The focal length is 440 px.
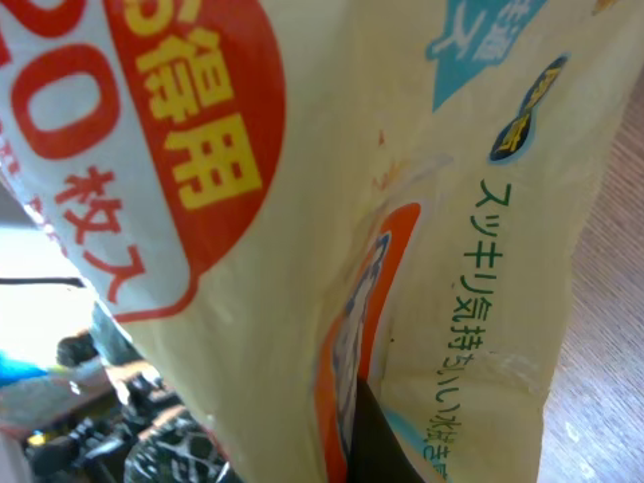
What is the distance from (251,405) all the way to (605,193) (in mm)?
163

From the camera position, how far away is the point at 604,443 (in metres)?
0.221

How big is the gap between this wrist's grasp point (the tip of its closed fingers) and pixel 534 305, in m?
0.071

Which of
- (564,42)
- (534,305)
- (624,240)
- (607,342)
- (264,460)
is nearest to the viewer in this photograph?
(264,460)

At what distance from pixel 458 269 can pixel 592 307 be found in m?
0.114

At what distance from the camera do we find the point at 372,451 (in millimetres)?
63

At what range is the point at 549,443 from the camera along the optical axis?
0.257 m

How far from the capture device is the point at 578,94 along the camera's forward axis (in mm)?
106

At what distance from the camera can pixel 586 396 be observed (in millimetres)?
217

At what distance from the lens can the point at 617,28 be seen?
0.333 ft

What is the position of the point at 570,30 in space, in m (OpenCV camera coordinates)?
(0.057, -0.048, 0.098)

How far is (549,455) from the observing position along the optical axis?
262 mm

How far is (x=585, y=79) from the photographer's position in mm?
105

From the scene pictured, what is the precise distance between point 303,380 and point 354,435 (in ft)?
0.044

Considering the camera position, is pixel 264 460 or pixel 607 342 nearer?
pixel 264 460

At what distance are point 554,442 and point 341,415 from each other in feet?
0.800

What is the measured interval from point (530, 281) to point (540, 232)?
0.047 feet

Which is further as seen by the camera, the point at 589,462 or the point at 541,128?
the point at 589,462

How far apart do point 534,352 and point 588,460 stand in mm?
159

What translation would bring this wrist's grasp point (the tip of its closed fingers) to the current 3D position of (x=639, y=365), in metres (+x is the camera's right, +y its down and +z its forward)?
(0.136, 0.019, 0.090)

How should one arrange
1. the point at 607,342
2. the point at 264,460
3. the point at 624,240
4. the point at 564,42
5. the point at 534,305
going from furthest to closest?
the point at 607,342 > the point at 624,240 > the point at 534,305 > the point at 564,42 > the point at 264,460

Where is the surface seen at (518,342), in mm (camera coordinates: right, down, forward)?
(58, 30, 129)

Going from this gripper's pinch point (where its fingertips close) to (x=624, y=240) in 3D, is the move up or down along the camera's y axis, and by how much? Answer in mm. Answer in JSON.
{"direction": "up", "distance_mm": 35}

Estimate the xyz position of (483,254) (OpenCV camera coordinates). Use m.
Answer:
(0.043, 0.003, 0.117)

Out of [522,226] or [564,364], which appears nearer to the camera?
[522,226]

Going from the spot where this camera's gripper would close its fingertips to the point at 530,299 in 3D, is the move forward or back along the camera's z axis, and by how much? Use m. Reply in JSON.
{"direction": "forward", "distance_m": 0.030}

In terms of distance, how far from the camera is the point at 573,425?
235mm
